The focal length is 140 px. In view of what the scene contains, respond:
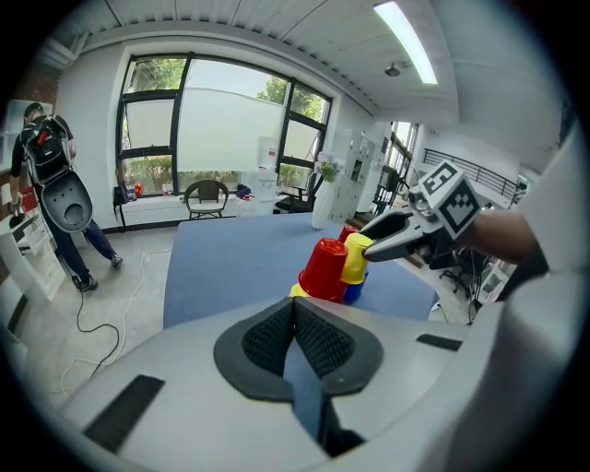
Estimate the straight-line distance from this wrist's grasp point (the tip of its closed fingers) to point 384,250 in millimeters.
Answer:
150

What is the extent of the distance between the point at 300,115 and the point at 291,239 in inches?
108.44

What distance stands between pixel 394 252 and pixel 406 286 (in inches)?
12.33

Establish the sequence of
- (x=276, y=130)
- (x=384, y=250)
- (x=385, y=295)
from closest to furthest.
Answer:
(x=384, y=250) < (x=385, y=295) < (x=276, y=130)

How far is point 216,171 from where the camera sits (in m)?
1.994

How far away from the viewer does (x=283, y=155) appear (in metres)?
2.404

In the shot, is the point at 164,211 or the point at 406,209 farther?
the point at 164,211

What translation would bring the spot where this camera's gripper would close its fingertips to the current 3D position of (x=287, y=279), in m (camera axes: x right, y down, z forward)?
(-0.022, 0.066, 0.219)

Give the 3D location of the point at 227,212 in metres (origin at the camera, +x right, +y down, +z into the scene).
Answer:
(-1.003, -0.283, 1.996)

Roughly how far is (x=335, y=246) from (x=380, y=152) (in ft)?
14.888

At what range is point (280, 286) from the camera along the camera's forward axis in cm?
30.8

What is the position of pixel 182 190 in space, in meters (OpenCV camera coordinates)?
(-1.744, -0.646, 1.822)

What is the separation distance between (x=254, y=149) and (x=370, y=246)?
98.10 inches

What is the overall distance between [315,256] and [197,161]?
239.7 cm

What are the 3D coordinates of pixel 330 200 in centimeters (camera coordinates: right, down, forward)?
(15.8, -12.9, 56.7)

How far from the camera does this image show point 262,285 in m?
0.301

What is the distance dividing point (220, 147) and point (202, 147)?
0.927 ft

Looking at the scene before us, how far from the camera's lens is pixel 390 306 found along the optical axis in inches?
11.16

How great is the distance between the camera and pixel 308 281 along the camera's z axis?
206 millimetres

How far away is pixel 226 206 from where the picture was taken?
1.974 metres

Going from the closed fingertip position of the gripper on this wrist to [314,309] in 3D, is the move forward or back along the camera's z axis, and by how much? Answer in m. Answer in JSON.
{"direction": "back", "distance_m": 0.022}

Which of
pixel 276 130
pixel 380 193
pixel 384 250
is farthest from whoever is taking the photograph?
pixel 380 193

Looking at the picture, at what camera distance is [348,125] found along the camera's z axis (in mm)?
2393

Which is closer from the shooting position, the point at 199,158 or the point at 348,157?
the point at 199,158

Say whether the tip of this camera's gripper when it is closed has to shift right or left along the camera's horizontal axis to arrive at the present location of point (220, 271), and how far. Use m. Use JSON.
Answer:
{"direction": "left", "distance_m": 0.183}

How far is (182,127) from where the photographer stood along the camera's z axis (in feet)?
4.513

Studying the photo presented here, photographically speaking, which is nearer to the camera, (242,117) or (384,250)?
(384,250)
